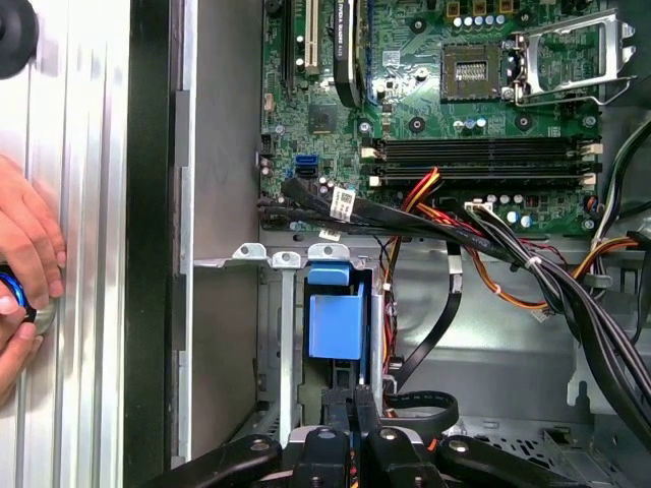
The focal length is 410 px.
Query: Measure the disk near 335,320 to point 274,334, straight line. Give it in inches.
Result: It's about 6.9 inches.
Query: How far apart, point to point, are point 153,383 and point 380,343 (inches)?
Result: ~3.8 inches
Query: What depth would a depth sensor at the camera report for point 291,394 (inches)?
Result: It's roughly 6.8 inches from the lens.
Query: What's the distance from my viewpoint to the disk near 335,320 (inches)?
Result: That's 6.6 inches.
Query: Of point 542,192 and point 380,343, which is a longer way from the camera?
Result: Point 542,192, by depth.
